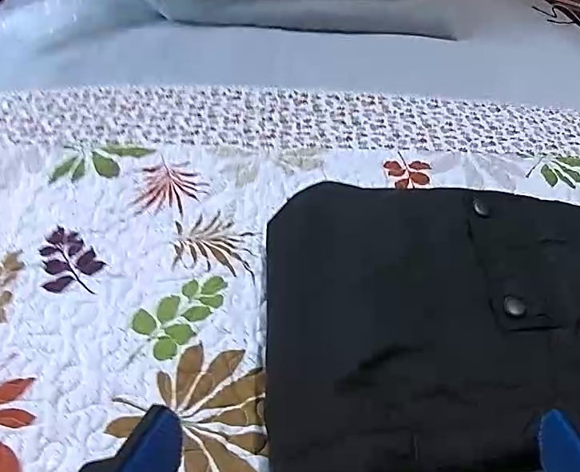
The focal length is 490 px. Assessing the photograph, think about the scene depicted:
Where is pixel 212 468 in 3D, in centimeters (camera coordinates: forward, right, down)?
(28.7, -5.3, 14.7)

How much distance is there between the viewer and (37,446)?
0.286 meters

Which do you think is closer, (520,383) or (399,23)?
(520,383)

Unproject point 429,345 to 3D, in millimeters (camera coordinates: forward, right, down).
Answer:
(286, 85, 67)

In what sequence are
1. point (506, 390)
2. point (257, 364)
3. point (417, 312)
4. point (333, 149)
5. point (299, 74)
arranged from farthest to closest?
point (299, 74) > point (333, 149) > point (257, 364) > point (417, 312) > point (506, 390)

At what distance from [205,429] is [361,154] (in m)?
0.405

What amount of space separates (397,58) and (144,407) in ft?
2.518

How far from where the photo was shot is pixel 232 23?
3.061ft

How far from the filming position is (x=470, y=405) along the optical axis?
0.255m

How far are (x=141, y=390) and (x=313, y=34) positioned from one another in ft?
2.607

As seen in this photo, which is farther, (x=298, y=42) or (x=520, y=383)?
(x=298, y=42)

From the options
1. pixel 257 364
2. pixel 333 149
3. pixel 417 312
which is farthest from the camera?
pixel 333 149

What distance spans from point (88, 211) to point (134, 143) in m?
0.145

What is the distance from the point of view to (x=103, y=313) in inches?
15.23

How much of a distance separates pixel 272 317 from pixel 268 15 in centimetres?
76.2

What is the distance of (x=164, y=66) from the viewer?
78.8cm

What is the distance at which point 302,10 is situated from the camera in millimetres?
900

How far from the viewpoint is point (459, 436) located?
24.1 cm

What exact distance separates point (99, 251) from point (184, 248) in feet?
0.278

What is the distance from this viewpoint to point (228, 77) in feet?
2.504

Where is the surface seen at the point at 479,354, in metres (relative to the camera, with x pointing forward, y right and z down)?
(0.283, 0.118, 0.074)

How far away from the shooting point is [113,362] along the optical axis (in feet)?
1.144

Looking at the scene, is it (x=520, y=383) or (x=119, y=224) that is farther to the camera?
(x=119, y=224)
